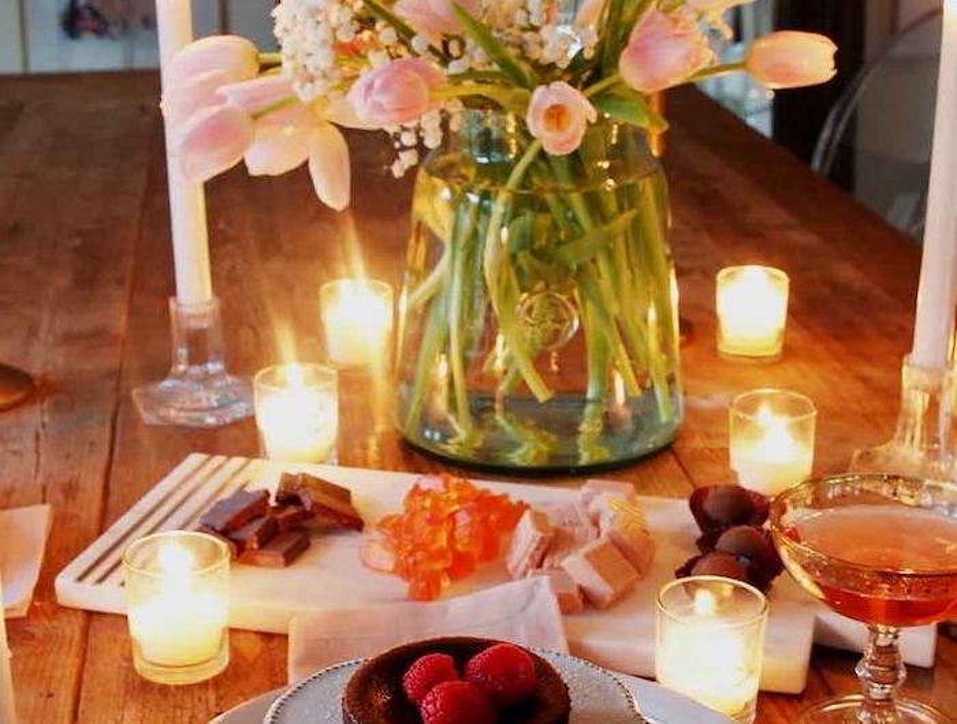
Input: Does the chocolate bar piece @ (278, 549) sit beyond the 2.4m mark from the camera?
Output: no
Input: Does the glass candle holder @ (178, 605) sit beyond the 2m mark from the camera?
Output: no
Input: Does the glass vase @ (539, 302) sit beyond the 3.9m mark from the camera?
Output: no
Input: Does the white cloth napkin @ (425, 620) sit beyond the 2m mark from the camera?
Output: no
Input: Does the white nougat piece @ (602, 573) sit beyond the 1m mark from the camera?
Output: yes
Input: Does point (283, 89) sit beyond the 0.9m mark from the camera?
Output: yes
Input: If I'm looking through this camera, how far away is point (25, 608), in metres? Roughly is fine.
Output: 1.4
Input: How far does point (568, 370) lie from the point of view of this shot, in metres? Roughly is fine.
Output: 1.6
